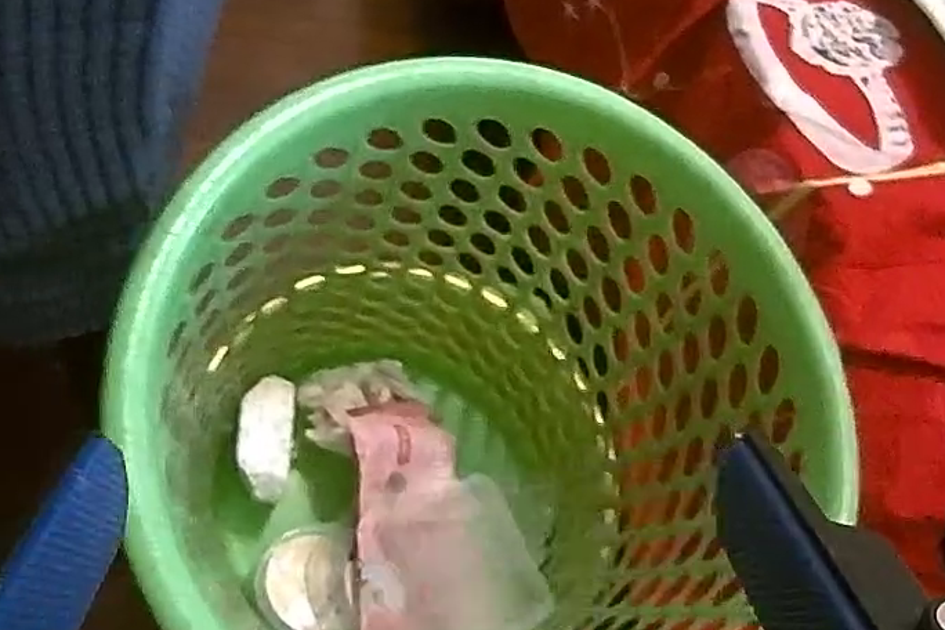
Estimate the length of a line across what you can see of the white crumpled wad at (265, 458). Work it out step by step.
True size ≈ 6.3 cm
Edges: (265, 377), (265, 502)
Size in the image = 502 − 377 = 125 px
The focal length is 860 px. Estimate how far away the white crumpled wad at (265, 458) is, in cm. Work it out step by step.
Depth = focal length × true size ÷ size in the image = 860 × 6.3 ÷ 125 = 43.3 cm
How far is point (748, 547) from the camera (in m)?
0.100
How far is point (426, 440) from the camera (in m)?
0.430
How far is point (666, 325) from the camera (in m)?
0.378
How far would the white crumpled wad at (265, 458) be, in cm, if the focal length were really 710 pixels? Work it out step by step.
Depth = focal length × true size ÷ size in the image = 710 × 6.3 ÷ 125 = 35.8 cm
